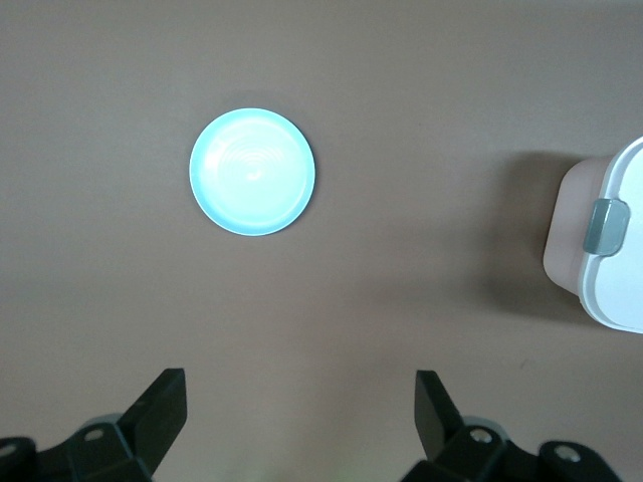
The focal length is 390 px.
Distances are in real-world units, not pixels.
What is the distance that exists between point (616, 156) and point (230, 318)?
22.17 inches

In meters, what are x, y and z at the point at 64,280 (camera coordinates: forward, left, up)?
(0.619, 0.417, -0.057)

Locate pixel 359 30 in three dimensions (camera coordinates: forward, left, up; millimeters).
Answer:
(558, -50, 310)

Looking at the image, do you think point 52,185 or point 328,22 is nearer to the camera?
point 328,22

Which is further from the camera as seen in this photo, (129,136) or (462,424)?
(129,136)

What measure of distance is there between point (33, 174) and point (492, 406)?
2.690 feet

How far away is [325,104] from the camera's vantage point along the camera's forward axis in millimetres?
574

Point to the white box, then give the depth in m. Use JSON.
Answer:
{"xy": [614, 290], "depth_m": 0.455}

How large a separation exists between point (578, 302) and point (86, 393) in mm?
816

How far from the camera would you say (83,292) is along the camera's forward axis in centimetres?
62.1

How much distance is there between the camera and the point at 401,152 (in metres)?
0.582

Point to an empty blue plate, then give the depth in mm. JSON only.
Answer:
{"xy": [252, 172], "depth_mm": 583}

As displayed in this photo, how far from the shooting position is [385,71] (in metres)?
0.566

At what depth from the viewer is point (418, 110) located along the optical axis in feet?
1.880

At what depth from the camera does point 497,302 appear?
61.4 centimetres

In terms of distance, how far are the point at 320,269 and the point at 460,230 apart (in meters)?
0.224

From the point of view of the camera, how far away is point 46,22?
0.562 metres

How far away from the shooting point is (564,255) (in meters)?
0.528
